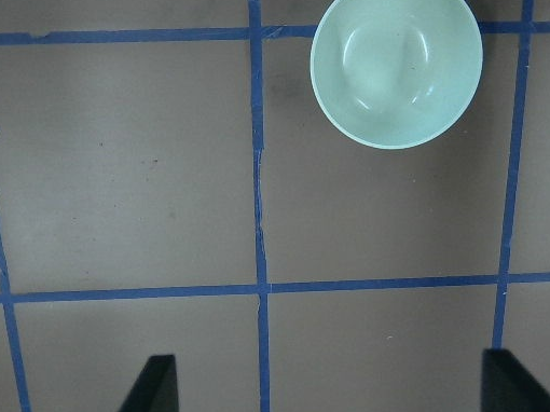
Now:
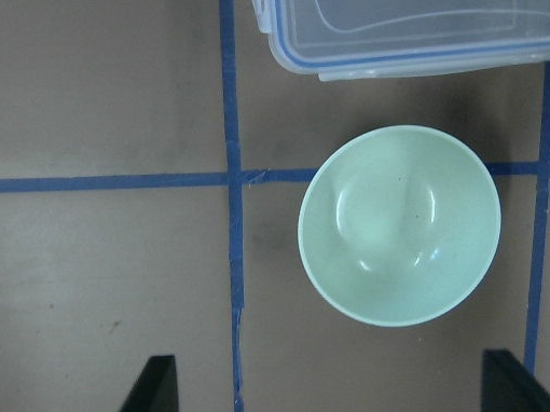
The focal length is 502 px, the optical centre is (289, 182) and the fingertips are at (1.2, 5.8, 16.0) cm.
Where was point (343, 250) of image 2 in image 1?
[350, 93]
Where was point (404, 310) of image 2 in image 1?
[400, 138]
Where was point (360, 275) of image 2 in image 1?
[364, 114]
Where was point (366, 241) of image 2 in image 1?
[369, 87]
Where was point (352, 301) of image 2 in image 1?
[357, 131]
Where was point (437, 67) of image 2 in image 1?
out of view
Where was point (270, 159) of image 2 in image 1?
[285, 16]
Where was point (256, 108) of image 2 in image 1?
out of view
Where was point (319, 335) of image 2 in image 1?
[328, 175]
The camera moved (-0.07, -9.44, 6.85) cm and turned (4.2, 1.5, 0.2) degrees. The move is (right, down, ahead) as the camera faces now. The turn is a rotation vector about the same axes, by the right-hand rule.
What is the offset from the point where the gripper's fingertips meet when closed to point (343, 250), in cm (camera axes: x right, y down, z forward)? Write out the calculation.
Same point in image 1: (350, 93)
Lens distortion: small
Corrected for the turn = (350, 93) rotated by (-4.2, -1.5, -0.2) degrees = (336, 131)
Shift in y = 131 - 250 = -119 px
Pixels from centre = 131 - 182 = -51 px
Depth = (focal length * move down - pixels from centre * move ahead) / shift = (502 * (-9.44) - (-51) * 6.85) / (-119) = (-4738.88 - (-349.35)) / (-119) = -4389.53 / (-119) = 36.9 cm
Right of the camera = (x - centre x) * depth / focal length = (343 - 289) * 36.9 / 502 = 4.0 cm
Down from the camera = (y - centre y) * depth / focal length = (250 - 182) * 36.9 / 502 = 5.0 cm
Offset = (right, down, depth) - fingertips = (4.0, 5.0, 36.9) - (1.2, 5.8, 16.0) = (2.8, -0.8, 20.9) cm
Would the fingertips close on that exact spot? no
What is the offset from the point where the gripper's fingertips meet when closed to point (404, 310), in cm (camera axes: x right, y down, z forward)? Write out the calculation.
Same point in image 1: (400, 138)
Lens distortion: small
Corrected for the turn = (400, 138) rotated by (-4.2, -1.5, -0.2) degrees = (386, 175)
Shift in y = 175 - 310 = -135 px
Pixels from centre = 175 - 182 = -7 px
Depth = (focal length * move down - pixels from centre * move ahead) / shift = (502 * (-9.44) - (-7) * 6.85) / (-135) = (-4738.88 - (-47.95)) / (-135) = -4690.93 / (-135) = 34.7 cm
Right of the camera = (x - centre x) * depth / focal length = (404 - 289) * 34.7 / 502 = 7.9 cm
Down from the camera = (y - centre y) * depth / focal length = (310 - 182) * 34.7 / 502 = 8.8 cm
Offset = (right, down, depth) - fingertips = (7.9, 8.8, 34.7) - (1.2, 5.8, 16.0) = (6.7, 3.0, 18.7) cm
Would the fingertips close on that exact spot? no
